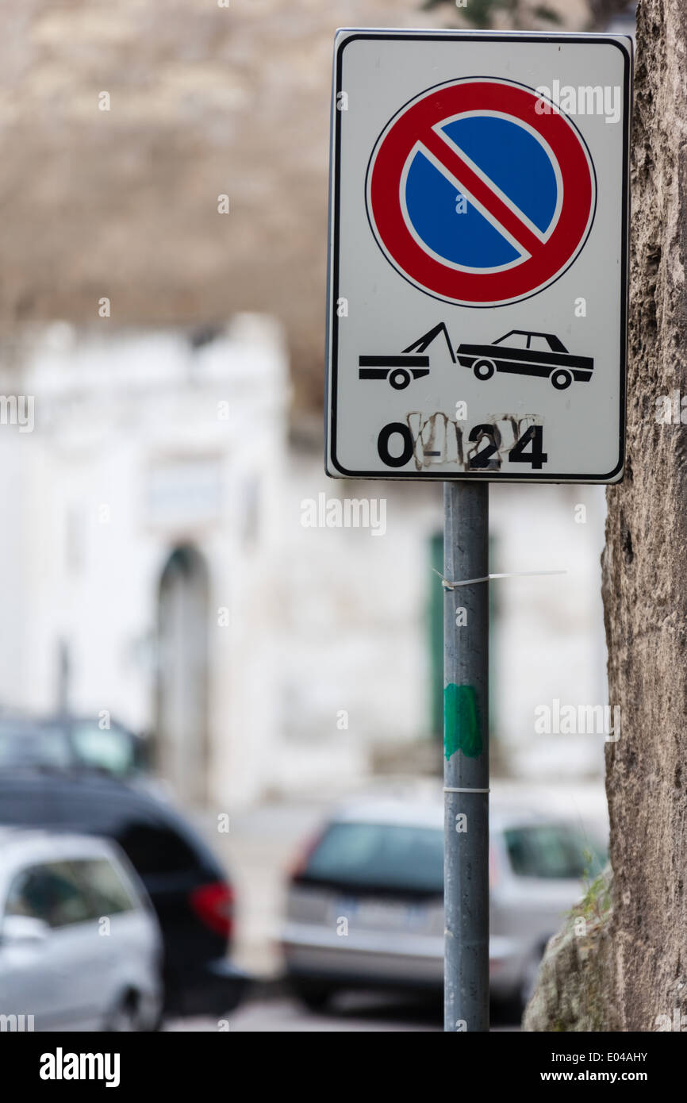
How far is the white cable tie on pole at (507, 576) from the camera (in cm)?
524.2
